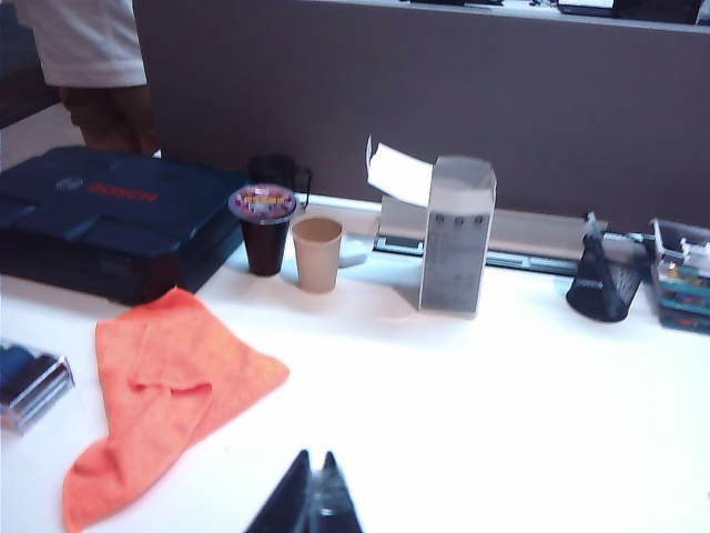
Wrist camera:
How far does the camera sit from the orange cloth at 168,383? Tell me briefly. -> 55.9cm, roughly.
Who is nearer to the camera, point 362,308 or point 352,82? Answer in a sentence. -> I'd say point 362,308.
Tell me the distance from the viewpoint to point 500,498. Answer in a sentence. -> The camera is 47.3cm from point 500,498.
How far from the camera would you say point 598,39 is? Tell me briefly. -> Roughly 69.9cm.
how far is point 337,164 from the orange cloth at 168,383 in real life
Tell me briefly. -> Just about 48.3cm.
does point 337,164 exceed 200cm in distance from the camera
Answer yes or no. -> no
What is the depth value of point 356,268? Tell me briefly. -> About 77.9cm.
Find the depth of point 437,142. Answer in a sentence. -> It's 82.9cm away.
